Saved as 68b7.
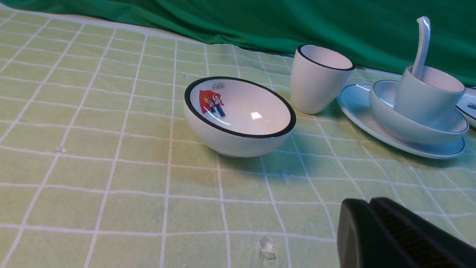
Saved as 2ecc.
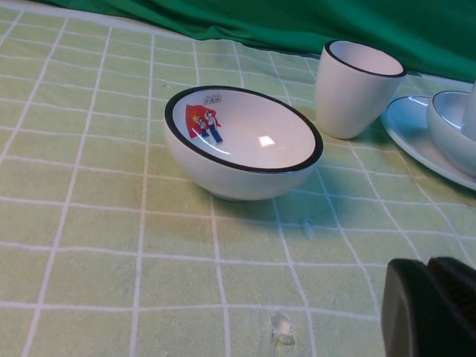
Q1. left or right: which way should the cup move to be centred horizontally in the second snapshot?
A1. left

